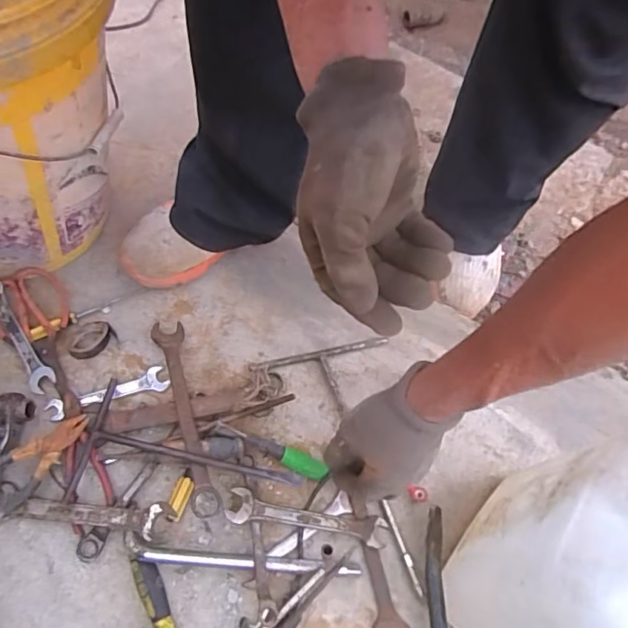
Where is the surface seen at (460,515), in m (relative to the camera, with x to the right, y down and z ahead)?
(0.152, 0.230, 0.662)

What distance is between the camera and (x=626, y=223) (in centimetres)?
36.5

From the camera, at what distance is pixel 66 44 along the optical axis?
43.5 cm

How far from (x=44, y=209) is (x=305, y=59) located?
0.385 m

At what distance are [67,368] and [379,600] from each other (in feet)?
1.450

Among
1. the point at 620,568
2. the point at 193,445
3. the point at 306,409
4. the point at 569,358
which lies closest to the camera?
the point at 569,358

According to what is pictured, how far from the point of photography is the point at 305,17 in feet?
1.079

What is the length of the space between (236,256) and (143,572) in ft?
1.450

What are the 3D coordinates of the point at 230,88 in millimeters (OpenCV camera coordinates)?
(-90, -224, 540)

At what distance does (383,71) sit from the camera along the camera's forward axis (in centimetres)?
33.4

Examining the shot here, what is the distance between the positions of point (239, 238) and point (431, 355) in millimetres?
302

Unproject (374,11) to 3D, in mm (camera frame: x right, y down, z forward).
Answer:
(29, -176, 336)

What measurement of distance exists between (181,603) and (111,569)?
0.082 metres

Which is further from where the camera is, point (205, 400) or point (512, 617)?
point (205, 400)

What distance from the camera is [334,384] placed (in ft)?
2.327

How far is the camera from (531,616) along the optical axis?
46.8 centimetres

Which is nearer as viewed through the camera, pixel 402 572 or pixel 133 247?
pixel 402 572

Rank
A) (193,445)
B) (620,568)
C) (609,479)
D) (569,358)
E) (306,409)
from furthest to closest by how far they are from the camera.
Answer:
(306,409), (193,445), (609,479), (620,568), (569,358)

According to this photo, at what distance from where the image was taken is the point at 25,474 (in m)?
0.562

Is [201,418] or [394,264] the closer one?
[394,264]

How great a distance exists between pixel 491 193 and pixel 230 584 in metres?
0.683

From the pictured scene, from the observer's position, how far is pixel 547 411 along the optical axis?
0.785 metres

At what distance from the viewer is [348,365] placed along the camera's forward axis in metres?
0.728
